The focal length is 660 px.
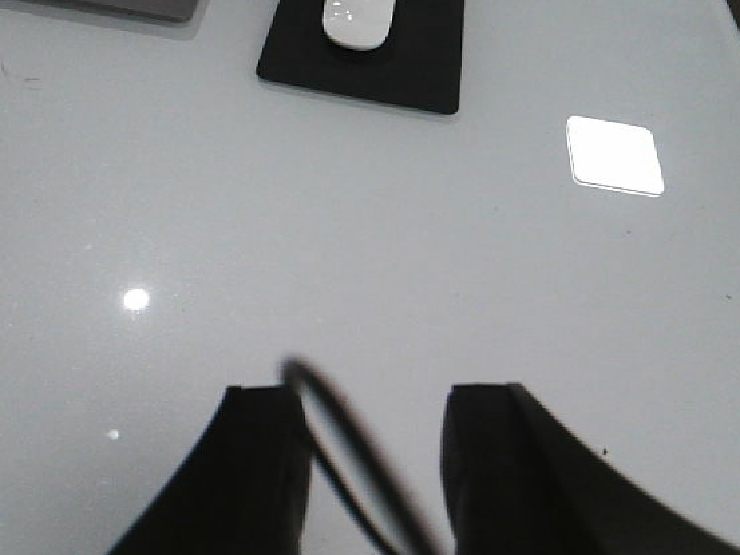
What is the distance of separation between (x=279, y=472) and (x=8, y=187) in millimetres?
408

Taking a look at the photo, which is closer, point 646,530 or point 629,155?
point 646,530

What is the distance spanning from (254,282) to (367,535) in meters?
0.161

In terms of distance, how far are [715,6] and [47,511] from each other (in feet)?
2.421

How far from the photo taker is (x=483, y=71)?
0.563 metres

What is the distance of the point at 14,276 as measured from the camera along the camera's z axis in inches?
15.20

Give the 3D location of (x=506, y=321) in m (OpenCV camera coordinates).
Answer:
(0.087, 0.028, 0.422)

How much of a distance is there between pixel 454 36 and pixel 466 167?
158 millimetres

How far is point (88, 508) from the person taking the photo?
32.3cm

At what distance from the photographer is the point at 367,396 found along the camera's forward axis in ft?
1.241

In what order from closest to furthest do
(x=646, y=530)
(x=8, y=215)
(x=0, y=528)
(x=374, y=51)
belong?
(x=646, y=530) < (x=0, y=528) < (x=8, y=215) < (x=374, y=51)

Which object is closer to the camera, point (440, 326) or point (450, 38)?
point (440, 326)

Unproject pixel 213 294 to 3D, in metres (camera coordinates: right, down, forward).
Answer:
(-0.095, 0.011, 0.400)

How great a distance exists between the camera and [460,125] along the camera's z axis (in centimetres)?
52.0

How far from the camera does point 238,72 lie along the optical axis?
51.5 cm

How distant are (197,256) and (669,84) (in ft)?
1.462

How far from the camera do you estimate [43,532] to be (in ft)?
1.032

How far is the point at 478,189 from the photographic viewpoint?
48.3 cm

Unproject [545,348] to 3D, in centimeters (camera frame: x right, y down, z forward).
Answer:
(10.9, 4.4, 41.5)

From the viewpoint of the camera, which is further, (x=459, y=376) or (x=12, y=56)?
(x=12, y=56)

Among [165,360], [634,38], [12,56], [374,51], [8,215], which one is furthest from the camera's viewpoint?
[634,38]

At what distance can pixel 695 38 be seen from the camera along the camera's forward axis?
64.1 centimetres

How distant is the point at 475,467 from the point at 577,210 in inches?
16.71
